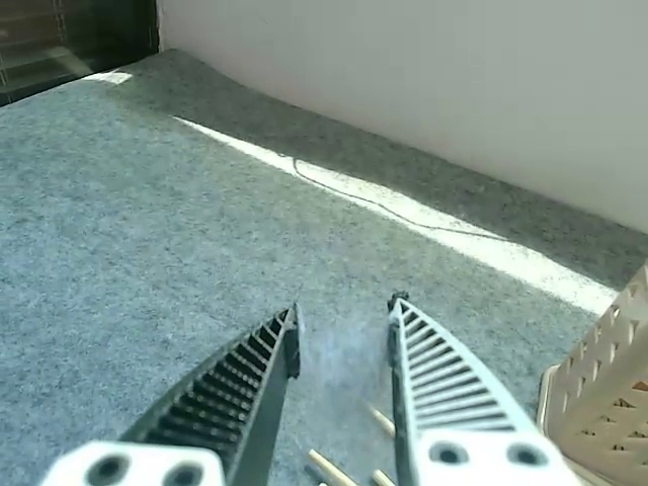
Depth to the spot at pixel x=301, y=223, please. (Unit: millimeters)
391 mm

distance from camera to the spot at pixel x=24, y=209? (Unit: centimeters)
35.8 cm

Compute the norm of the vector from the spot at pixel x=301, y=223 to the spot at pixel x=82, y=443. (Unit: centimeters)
22.3 cm

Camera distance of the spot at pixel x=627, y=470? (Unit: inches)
9.4 in

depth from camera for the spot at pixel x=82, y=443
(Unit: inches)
9.2 in

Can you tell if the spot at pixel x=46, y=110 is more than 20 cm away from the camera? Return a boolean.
true

